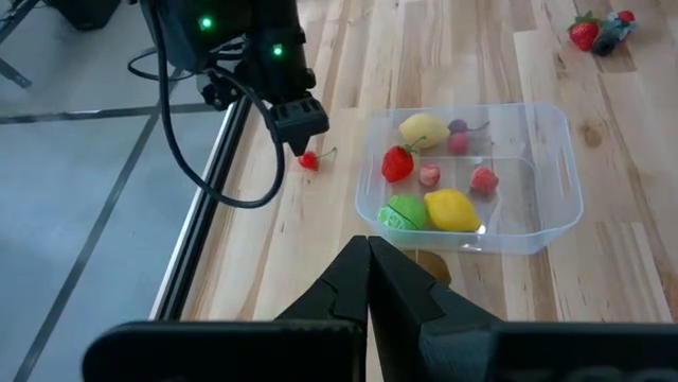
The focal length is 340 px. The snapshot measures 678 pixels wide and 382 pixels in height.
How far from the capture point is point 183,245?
433mm

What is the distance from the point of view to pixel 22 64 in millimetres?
2650

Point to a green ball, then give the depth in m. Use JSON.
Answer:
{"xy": [403, 213], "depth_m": 0.368}

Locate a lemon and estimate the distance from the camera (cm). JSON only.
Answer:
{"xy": [452, 208], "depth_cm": 35.6}

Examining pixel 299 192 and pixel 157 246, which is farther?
pixel 157 246

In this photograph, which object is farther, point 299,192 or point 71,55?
point 71,55

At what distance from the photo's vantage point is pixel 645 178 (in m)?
0.355

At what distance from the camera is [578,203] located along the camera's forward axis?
31.9 centimetres

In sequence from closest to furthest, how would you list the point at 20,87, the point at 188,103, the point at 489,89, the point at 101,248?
the point at 489,89 → the point at 101,248 → the point at 188,103 → the point at 20,87

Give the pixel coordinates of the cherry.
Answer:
(308,159)

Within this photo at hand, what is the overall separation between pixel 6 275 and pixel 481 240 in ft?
7.147

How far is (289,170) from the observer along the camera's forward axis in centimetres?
47.3

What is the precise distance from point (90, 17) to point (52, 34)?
55.4cm

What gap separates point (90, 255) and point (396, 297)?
75.57 inches

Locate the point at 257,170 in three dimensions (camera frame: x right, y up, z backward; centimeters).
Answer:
(-11.9, 3.4, -48.6)

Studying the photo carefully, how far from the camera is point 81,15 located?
99.90 inches

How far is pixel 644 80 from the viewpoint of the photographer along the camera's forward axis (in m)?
0.413

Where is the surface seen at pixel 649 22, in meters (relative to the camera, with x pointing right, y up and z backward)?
(0.411, 0.229, -0.454)

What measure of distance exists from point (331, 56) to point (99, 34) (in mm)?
2949

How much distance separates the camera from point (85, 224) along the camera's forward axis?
5.483 ft
